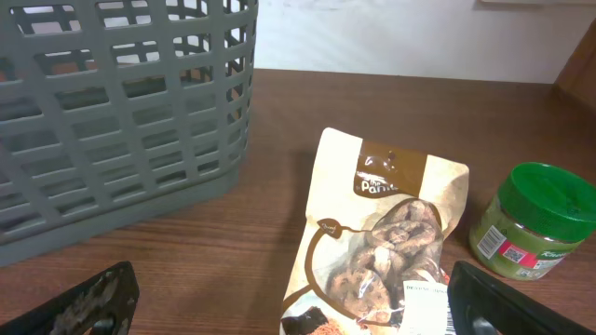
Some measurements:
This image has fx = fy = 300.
Input: If the frame were rotated by two half-turns, where would the crinkled pouch sit relative to the green-lidded jar, left or right?
Output: left
Input: If a robot sorting these two by position mixed up its rule and ordered them right-to-left instead of left-to-right, which comes first, the crinkled pouch or the green-lidded jar?
Output: the green-lidded jar
